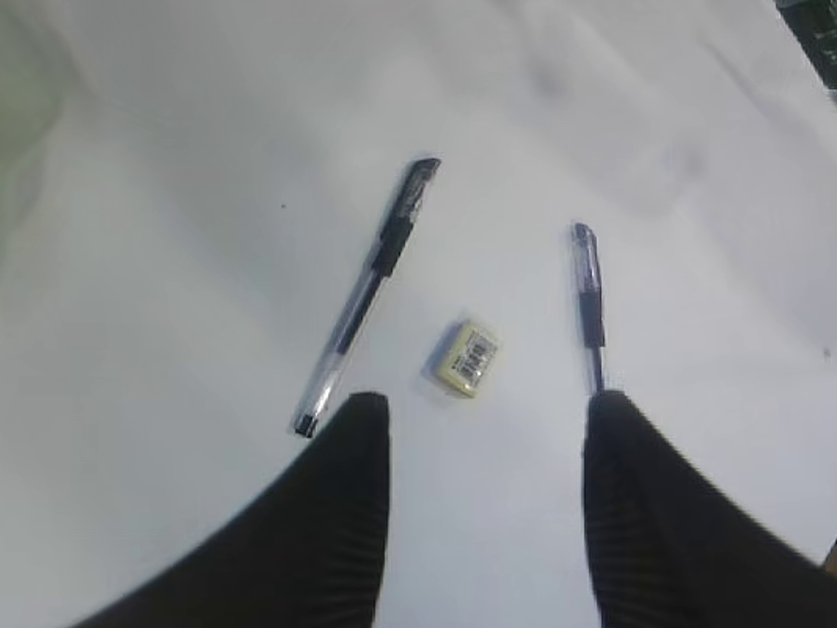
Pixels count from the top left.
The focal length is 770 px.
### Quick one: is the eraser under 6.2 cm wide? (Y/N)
Y

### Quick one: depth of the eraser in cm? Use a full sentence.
The eraser is at a depth of 37.1 cm.

